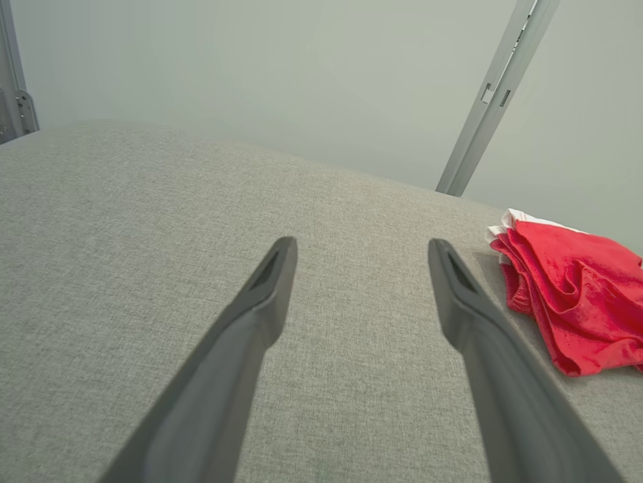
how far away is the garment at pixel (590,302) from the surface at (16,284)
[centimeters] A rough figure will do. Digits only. 41
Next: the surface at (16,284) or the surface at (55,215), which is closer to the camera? surface at (16,284)
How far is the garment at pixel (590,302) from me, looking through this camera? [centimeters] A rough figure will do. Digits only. 24
